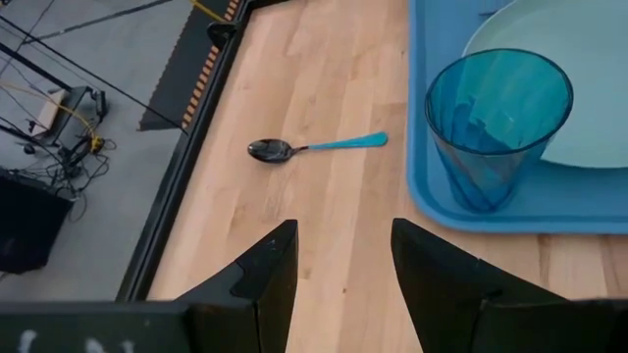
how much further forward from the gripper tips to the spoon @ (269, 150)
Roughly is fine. 35 cm
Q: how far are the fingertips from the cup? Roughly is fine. 23 cm
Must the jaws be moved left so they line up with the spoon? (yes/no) Yes
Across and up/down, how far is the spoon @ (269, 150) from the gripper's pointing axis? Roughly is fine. Left: 8 cm / down: 6 cm
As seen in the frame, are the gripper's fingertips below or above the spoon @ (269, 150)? Below
